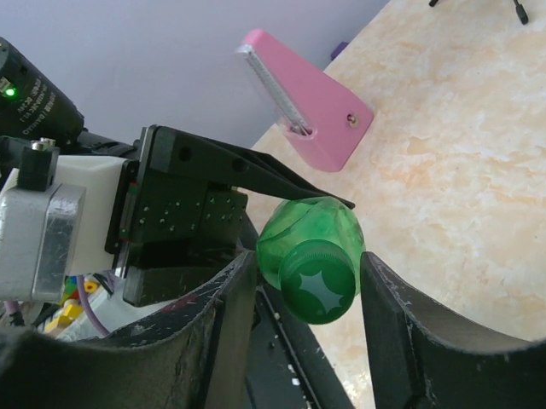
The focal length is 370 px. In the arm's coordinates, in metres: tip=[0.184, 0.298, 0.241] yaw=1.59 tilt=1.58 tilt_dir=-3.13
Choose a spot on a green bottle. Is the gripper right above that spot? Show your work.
Green bottle: at (309, 247)
Where the gripper would land: (308, 257)
Error right in the image ≈ 0.003 m
Error up in the image ≈ 0.002 m
Image right, in the arm's axes = (cos(yaw), sin(yaw)) = (cos(1.59), sin(1.59)) = (-0.019, 1.000)
Image up, in the arm's axes = (-sin(yaw), cos(yaw)) = (-1.000, -0.019)
Move = error right × image right + error up × image up = 0.003 × (-0.019, 1.000) + 0.002 × (-1.000, -0.019) = (-0.002, 0.003) m
Target = tip + move = (0.184, 0.298) + (-0.002, 0.003) = (0.182, 0.301) m
Distance to move = √((-0.002)² + 0.003²) = 0.004 m
Lined up (within 0.02 m)? 0.004 < 0.02, so yes
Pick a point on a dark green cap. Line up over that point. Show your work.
Dark green cap: at (316, 274)
Where the gripper would land: (308, 257)
Error right in the image ≈ 0.004 m
Error up in the image ≈ -0.009 m
Image right, in the arm's axes = (cos(yaw), sin(yaw)) = (cos(1.59), sin(1.59)) = (-0.019, 1.000)
Image up, in the arm's axes = (-sin(yaw), cos(yaw)) = (-1.000, -0.019)
Move = error right × image right + error up × image up = 0.004 × (-0.019, 1.000) + (-0.009) × (-1.000, -0.019) = (0.009, 0.004) m
Target = tip + move = (0.184, 0.298) + (0.009, 0.004) = (0.193, 0.302) m
Distance to move = √(0.009² + 0.004²) = 0.010 m
Lined up before moving (within 0.02 m)? 0.010 < 0.02, so yes
